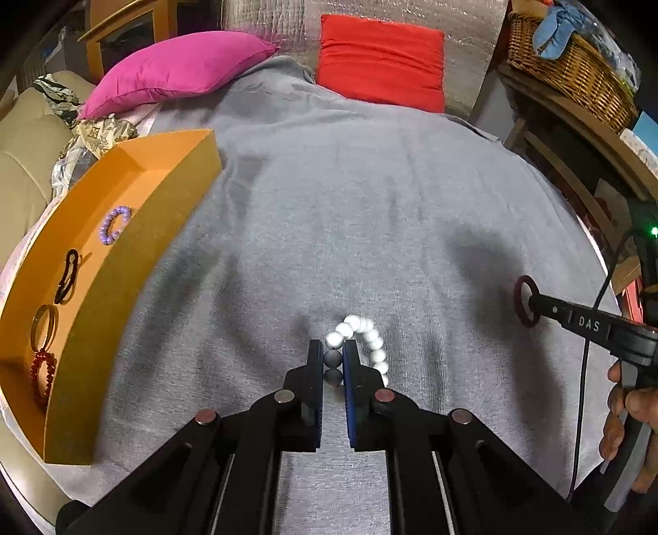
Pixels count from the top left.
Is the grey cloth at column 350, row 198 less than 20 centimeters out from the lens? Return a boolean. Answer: False
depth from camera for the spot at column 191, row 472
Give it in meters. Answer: 0.041 meters.
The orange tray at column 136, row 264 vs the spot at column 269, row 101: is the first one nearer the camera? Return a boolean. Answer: True
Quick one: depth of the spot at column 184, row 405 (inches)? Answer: 5.5 inches.
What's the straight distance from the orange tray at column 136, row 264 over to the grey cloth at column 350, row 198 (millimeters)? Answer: 219 millimeters.
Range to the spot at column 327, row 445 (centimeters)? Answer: 14.0 centimeters.
